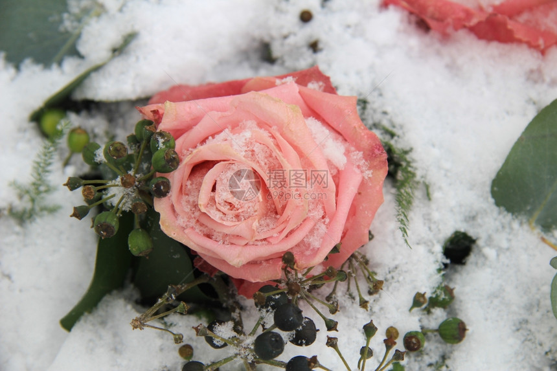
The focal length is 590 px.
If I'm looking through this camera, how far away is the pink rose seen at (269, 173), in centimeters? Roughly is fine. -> 16 cm
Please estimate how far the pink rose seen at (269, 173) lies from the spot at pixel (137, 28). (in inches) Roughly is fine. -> 4 in
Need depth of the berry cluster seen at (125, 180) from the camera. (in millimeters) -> 170 mm
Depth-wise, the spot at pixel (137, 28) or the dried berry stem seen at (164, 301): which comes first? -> the dried berry stem seen at (164, 301)
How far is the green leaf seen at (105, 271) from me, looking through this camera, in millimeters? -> 202 mm
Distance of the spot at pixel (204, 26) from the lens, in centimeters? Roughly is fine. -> 23 cm
